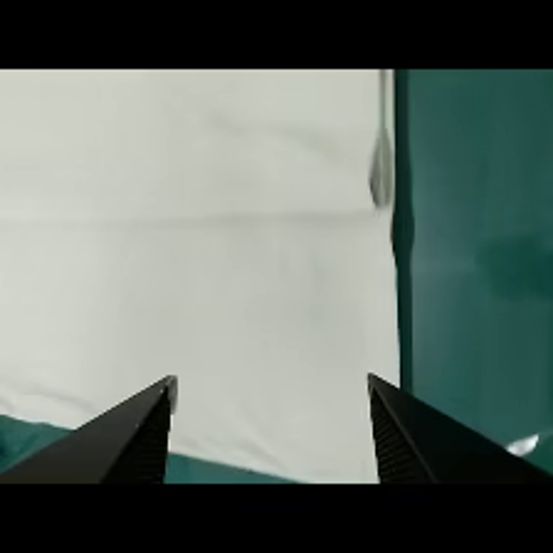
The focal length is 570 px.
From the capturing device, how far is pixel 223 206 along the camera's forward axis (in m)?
0.367

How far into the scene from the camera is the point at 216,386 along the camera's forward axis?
0.405m

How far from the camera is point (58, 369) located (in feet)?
1.606

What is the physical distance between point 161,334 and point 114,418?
0.287 m

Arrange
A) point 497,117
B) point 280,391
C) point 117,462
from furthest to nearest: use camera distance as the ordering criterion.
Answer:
point 280,391 > point 497,117 > point 117,462

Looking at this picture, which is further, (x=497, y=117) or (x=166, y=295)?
(x=166, y=295)

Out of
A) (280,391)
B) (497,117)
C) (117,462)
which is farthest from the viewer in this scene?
(280,391)

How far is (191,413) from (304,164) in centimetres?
20.2

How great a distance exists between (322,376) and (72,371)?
0.229 metres

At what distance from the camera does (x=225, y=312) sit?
38.5cm

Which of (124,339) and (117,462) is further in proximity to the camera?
(124,339)

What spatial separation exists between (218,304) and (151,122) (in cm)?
13.0

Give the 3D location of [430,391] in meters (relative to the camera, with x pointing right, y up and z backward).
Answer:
(0.110, -0.048, -0.325)

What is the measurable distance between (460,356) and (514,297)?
0.142ft

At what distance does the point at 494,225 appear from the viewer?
0.286 m

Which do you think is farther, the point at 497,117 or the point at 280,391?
the point at 280,391

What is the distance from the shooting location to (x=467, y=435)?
0.122 metres

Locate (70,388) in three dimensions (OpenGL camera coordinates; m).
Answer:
(-0.146, -0.070, -0.487)

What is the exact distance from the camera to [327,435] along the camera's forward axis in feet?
1.203

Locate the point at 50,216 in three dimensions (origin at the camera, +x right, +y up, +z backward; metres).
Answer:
(-0.153, 0.074, -0.457)

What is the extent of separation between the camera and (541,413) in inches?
11.72

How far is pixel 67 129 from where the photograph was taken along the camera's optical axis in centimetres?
42.5

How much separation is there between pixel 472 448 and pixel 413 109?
22.5cm
